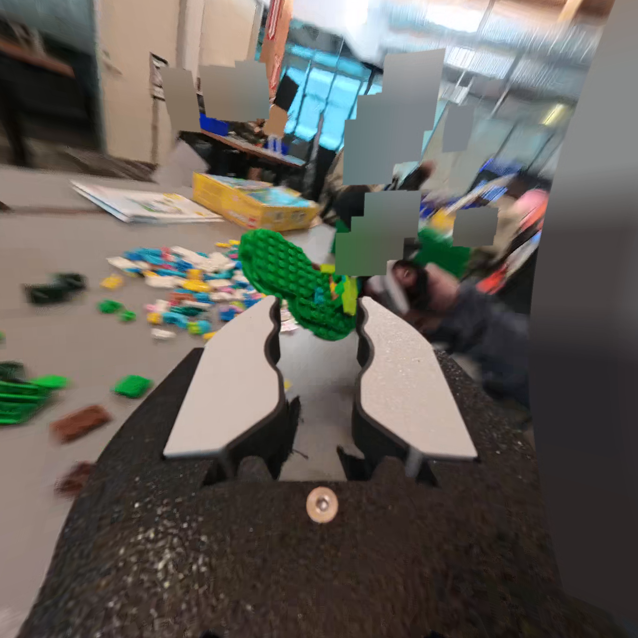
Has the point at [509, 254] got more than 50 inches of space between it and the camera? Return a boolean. True
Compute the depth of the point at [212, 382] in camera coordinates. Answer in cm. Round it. 8 centimetres or so.
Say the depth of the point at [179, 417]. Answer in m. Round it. 0.07 metres.
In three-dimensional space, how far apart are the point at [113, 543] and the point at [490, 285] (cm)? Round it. About 390 centimetres, straight-line.
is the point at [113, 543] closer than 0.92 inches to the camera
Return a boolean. False
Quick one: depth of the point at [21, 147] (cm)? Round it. 137 centimetres.
